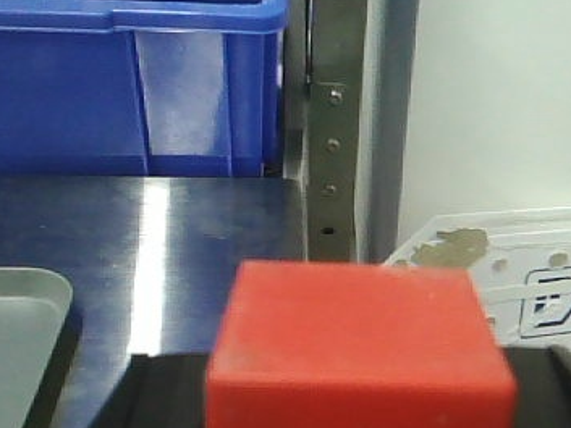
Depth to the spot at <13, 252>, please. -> 0.541 m.
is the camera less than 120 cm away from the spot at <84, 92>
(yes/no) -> Yes.
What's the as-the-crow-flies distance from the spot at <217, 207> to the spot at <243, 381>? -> 0.500 m.
